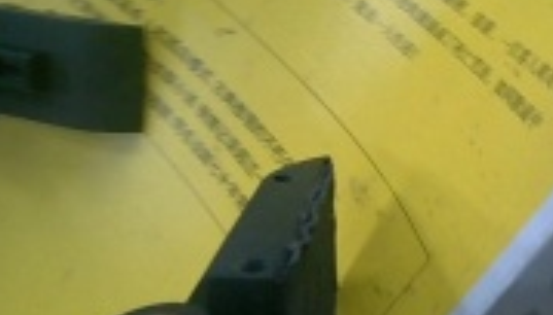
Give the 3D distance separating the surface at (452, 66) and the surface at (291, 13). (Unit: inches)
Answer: 1.5
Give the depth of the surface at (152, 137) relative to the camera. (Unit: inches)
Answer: 6.0
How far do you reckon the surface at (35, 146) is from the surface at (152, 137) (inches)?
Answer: 1.5
